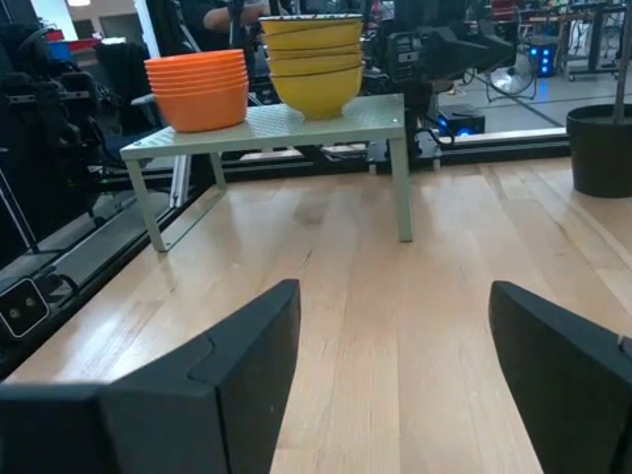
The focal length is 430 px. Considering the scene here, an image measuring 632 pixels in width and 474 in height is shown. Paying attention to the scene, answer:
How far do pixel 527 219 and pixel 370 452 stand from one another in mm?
404

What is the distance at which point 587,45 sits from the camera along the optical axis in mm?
3718

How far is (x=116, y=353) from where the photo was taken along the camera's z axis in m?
0.425

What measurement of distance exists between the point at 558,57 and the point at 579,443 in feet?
15.436

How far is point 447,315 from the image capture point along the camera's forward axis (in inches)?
15.59

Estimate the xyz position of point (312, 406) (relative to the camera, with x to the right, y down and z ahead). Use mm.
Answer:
(-2, 130, 326)

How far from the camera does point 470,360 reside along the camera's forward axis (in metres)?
0.341

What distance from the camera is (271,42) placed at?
0.509 metres

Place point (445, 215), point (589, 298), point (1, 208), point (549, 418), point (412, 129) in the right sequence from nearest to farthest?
1. point (549, 418)
2. point (589, 298)
3. point (445, 215)
4. point (412, 129)
5. point (1, 208)

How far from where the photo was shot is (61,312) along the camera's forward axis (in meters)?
0.493

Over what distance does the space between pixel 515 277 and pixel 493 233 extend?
0.106 meters

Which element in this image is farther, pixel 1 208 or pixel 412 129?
pixel 1 208

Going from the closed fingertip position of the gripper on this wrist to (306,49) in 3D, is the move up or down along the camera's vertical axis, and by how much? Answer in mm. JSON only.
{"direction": "up", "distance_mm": 238}

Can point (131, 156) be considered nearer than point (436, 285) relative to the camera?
No

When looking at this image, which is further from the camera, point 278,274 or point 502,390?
point 278,274

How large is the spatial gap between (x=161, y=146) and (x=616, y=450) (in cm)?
55.3

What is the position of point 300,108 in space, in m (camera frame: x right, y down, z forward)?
(-0.018, -0.168, 0.559)

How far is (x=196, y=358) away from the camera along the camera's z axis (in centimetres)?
6.6

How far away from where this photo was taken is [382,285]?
0.462 meters

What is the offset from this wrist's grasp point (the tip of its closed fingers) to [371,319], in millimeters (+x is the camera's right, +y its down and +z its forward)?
(35, 62, 302)

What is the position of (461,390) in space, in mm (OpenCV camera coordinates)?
(112, 117, 314)

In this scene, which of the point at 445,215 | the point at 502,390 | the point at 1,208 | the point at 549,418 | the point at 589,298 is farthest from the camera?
the point at 1,208

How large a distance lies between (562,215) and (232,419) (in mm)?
598

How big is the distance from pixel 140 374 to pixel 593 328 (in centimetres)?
7.6

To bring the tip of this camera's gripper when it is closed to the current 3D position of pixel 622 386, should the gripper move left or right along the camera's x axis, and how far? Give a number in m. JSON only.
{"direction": "right", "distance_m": 0.023}

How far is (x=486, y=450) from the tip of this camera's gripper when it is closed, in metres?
0.221

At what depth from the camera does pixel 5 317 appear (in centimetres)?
43.1
